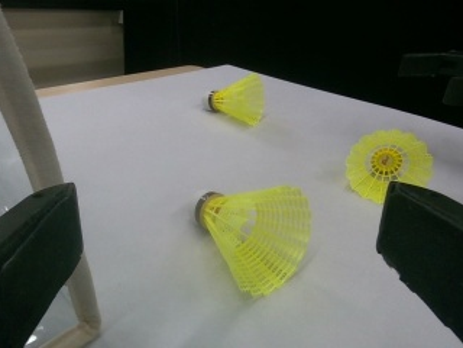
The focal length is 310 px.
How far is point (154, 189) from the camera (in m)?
0.27
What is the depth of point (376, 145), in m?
0.28
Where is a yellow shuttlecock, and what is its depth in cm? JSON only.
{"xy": [256, 222], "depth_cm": 21.8}
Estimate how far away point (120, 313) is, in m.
0.16
